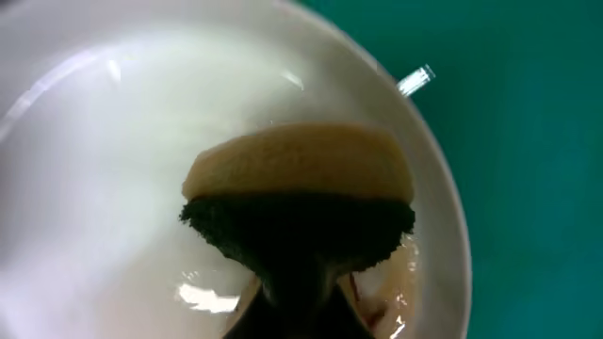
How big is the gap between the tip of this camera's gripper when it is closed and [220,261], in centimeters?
3.3

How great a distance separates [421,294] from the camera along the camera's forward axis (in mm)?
110

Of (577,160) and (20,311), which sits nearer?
(577,160)

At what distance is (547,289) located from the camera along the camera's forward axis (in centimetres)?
10.4

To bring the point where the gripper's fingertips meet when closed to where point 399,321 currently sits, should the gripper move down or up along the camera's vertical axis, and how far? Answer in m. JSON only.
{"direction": "down", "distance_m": 0.021}

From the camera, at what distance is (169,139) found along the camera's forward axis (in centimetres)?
11.0

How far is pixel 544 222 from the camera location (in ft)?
0.334

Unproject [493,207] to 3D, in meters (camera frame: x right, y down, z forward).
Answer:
(0.066, 0.013, 0.104)

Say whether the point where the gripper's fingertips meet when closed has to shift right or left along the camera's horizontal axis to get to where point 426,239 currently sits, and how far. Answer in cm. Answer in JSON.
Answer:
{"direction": "right", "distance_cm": 4.5}

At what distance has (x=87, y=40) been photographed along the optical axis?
0.103 meters

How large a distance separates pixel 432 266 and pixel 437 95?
6.0 cm

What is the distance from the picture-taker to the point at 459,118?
0.102 metres

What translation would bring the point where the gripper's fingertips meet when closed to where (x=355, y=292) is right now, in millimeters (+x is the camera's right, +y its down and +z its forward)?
(21, 10, 14)

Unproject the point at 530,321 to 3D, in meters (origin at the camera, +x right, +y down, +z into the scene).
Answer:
(0.081, 0.054, 0.106)

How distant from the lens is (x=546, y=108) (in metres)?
0.098

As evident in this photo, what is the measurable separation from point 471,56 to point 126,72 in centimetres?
11.8

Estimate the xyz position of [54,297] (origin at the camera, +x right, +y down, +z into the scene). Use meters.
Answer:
(-0.096, 0.051, 0.119)

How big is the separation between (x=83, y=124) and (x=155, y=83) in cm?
3.2

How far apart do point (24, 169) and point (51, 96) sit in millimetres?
30

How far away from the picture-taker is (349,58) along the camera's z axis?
0.102 metres

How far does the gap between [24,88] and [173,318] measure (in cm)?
9.9

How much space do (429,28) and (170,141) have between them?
3.84 inches

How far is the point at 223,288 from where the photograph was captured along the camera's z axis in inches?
4.43
